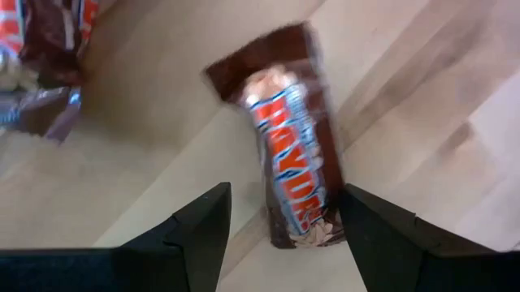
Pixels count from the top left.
Compute the up-down displacement of the brown candy bar seen at x=289, y=133 from the gripper's pointing axis in the end effector's frame.
=> up 3.0 cm
Let me know the depth of the brown candy bar seen at x=289, y=133.
=> about 8.7 cm
